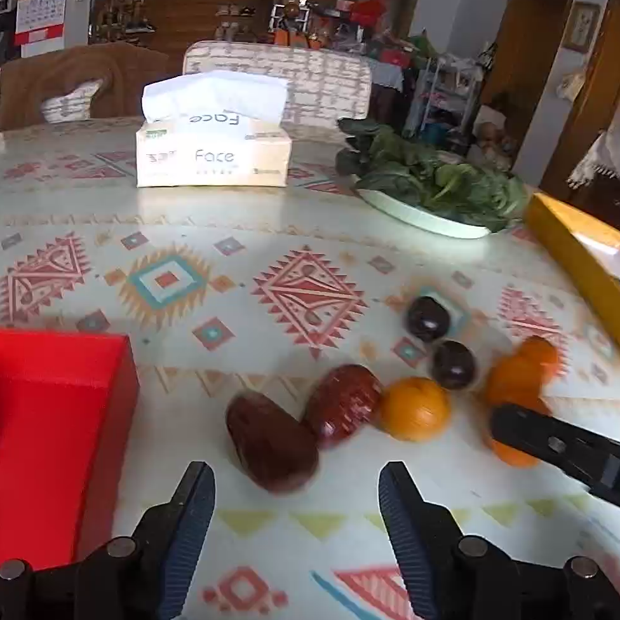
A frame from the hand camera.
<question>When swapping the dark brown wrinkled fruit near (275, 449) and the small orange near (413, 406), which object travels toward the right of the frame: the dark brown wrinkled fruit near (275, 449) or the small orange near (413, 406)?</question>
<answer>The dark brown wrinkled fruit</answer>
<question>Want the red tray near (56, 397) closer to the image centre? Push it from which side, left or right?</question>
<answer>Left</answer>
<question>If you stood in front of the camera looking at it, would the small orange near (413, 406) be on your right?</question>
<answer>No</answer>
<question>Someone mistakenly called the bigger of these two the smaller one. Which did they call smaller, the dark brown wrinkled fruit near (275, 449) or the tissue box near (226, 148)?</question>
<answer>The tissue box</answer>
